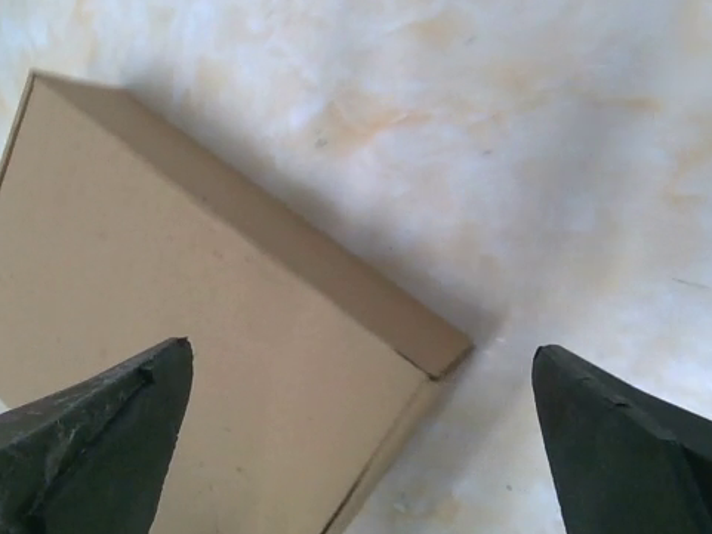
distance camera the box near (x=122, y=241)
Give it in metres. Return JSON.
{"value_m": 0.282}

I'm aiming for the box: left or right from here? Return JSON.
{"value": "left"}

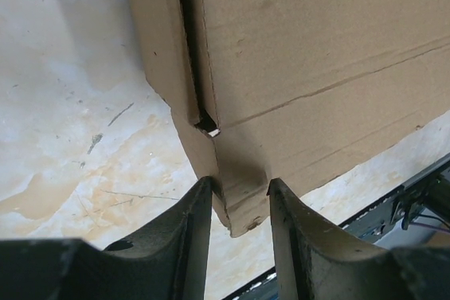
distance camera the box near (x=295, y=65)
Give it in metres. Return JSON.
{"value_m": 0.132}

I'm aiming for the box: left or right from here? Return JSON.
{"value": "right"}

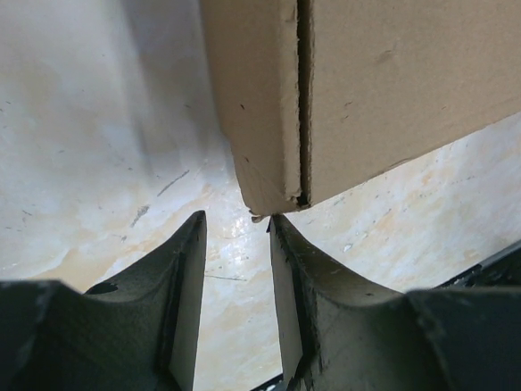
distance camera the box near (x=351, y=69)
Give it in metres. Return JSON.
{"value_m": 0.089}

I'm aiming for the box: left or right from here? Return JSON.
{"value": "right"}

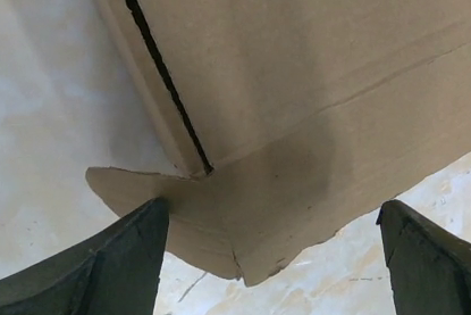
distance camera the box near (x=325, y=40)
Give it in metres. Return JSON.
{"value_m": 0.143}

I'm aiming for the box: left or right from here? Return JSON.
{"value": "right"}

